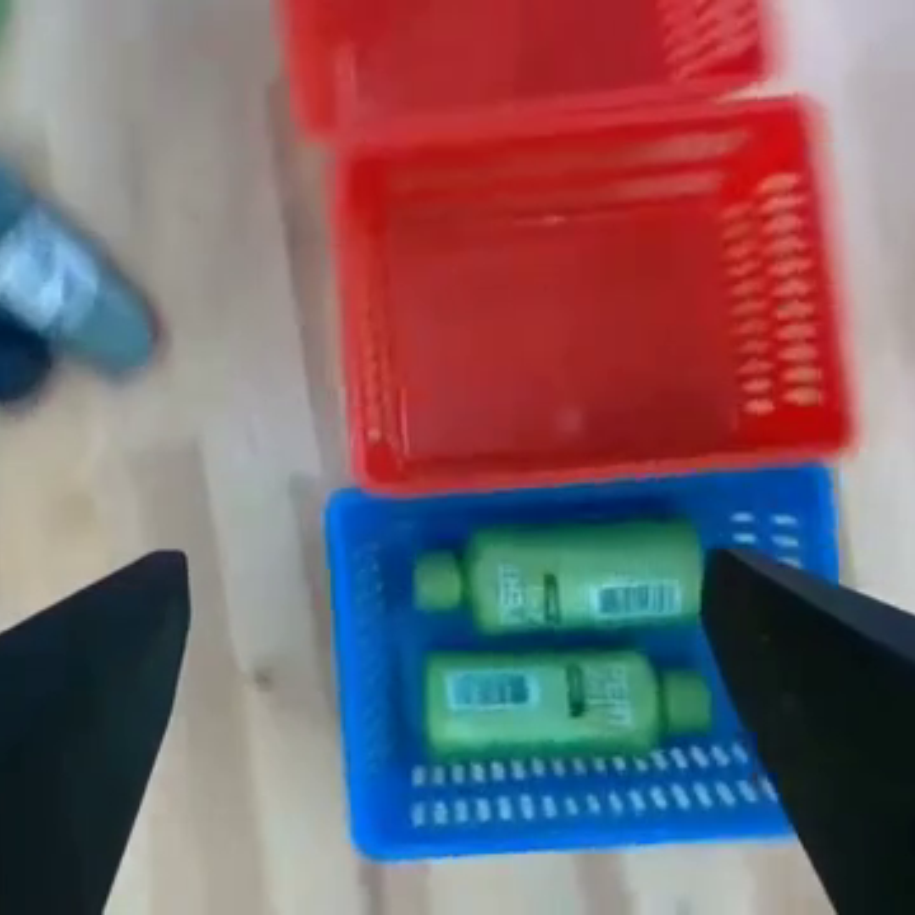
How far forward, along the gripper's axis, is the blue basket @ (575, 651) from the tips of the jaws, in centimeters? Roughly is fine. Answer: 15 centimeters
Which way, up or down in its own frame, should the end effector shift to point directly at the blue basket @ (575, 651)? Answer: down
